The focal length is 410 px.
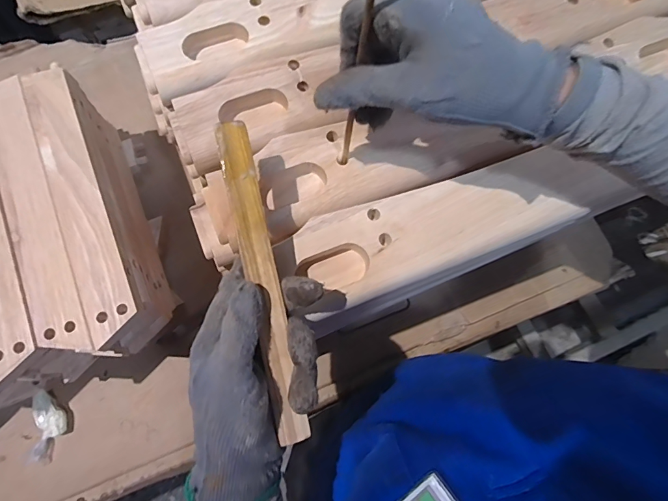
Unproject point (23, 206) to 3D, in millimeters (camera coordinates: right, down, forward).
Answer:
(-291, -41, 357)

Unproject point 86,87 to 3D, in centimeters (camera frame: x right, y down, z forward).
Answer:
(-37.4, -24.6, 58.4)

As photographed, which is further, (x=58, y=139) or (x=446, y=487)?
(x=58, y=139)

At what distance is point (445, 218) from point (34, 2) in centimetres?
71.1

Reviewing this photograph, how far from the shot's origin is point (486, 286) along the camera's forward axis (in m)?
0.573

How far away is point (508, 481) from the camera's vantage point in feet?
0.778

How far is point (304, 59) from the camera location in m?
0.352

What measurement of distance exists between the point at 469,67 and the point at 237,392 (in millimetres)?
215

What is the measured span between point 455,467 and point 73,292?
0.331m

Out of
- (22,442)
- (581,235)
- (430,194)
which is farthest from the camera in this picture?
(581,235)

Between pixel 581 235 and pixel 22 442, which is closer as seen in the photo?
pixel 22 442

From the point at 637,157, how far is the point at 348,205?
18.2cm

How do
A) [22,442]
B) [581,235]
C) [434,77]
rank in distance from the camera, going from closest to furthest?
[434,77], [22,442], [581,235]

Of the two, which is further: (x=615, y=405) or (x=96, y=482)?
(x=96, y=482)

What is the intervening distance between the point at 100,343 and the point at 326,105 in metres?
0.273

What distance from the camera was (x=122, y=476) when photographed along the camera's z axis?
0.468m

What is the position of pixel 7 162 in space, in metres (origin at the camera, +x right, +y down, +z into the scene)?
(-0.313, -0.085, 0.364)

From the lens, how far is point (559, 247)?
0.599 metres

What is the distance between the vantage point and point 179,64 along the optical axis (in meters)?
0.338

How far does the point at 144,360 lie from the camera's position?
49.5cm

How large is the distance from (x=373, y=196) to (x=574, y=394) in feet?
0.614

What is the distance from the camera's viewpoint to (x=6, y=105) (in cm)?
37.8

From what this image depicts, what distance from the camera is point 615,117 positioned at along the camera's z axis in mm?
236
